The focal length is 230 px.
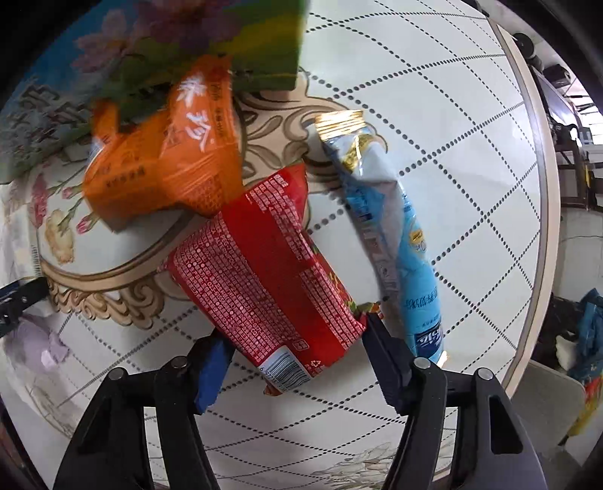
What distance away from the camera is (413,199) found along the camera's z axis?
11.0cm

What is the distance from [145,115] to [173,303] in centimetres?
10.7

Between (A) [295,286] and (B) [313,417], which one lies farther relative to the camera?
(B) [313,417]

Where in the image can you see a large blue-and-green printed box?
(158, 57)

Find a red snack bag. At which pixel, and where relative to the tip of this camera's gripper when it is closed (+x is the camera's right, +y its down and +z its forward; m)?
[264, 279], offset (-0.014, -0.027, -0.044)

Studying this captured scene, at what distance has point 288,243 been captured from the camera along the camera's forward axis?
8.3cm

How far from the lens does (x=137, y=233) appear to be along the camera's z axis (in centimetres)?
10.4

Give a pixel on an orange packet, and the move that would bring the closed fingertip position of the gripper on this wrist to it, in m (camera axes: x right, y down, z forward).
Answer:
(166,166), offset (-0.045, -0.066, -0.065)

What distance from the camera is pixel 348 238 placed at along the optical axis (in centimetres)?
11.1

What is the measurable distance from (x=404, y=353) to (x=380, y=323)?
2.1 centimetres

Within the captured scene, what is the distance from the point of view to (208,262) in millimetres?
82

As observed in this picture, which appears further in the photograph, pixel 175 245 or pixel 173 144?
pixel 175 245

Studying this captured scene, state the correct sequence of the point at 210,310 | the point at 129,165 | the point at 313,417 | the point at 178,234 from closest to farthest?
the point at 129,165
the point at 210,310
the point at 178,234
the point at 313,417

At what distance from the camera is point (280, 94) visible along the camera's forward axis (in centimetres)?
9.7

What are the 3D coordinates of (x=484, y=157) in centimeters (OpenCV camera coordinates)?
(12.4, -6.5, 10.8)

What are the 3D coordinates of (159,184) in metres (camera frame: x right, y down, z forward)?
(-0.047, -0.023, 0.065)

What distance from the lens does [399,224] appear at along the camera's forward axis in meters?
0.10

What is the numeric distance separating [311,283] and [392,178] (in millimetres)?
57

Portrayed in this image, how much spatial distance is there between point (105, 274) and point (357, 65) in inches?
7.65

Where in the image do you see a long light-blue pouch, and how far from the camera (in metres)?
[388, 234], 0.099 metres

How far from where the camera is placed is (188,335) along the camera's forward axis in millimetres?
114
